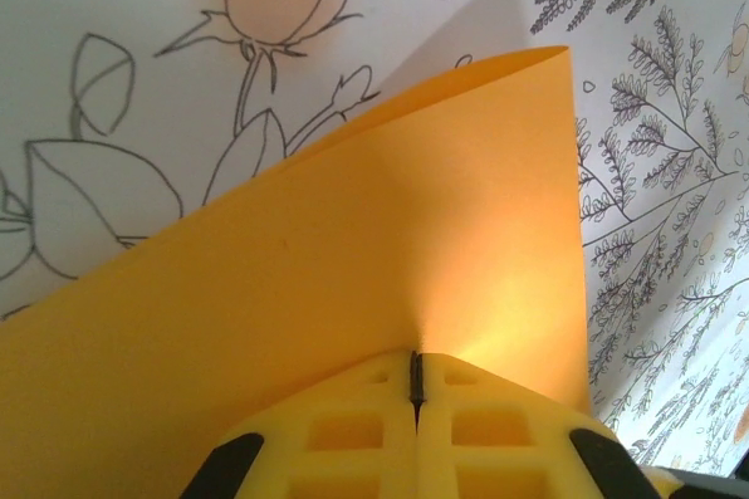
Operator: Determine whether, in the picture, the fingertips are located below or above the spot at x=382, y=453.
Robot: above
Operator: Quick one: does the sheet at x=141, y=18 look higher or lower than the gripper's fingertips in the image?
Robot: higher
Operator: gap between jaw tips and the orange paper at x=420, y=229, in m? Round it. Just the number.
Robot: 0.03
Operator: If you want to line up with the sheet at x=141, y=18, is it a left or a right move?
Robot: left
